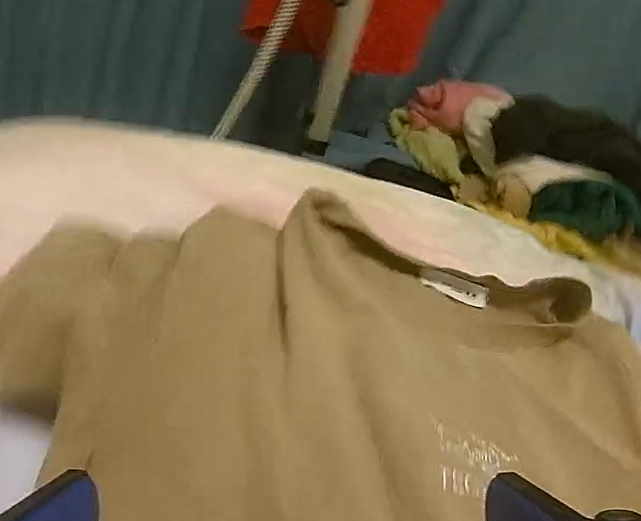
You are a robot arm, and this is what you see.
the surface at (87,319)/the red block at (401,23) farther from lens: the red block at (401,23)
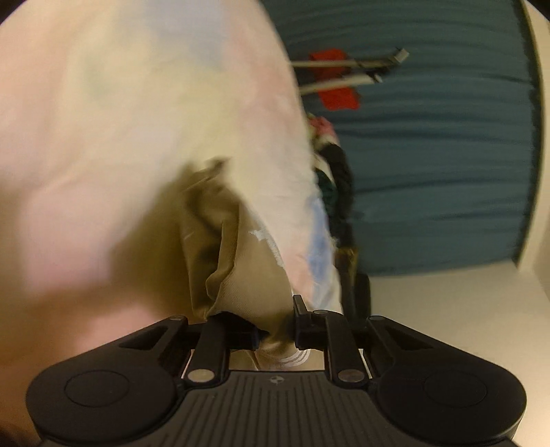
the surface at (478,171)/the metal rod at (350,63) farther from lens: the surface at (478,171)
